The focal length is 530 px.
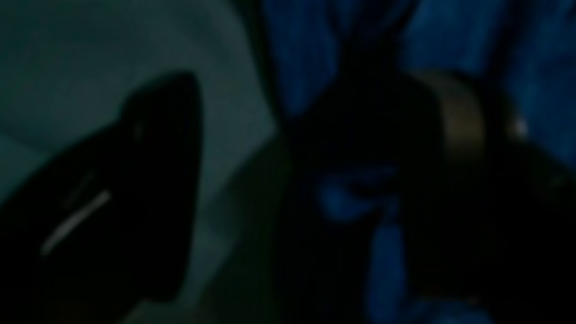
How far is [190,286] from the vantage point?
0.513 feet

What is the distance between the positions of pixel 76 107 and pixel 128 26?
27 mm

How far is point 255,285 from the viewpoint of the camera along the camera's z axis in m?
0.16

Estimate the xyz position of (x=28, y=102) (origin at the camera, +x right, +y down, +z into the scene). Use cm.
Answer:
(-7.0, -1.6, 14.7)

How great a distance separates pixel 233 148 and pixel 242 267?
0.04 meters

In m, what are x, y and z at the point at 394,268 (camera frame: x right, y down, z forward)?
(0.031, 0.031, 0.151)

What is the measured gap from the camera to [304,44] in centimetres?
15.5

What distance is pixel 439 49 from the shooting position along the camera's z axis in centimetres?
14.7

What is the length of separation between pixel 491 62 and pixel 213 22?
8.1 centimetres

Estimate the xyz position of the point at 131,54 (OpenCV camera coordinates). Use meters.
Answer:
(-0.044, -0.030, 0.150)

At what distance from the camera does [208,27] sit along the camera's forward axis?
0.15 metres

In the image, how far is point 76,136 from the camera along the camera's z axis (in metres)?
0.15

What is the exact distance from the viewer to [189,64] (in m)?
0.15

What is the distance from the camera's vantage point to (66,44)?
5.82 inches

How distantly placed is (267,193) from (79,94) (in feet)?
0.20

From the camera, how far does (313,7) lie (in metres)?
0.15

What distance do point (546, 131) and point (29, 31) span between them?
0.15m
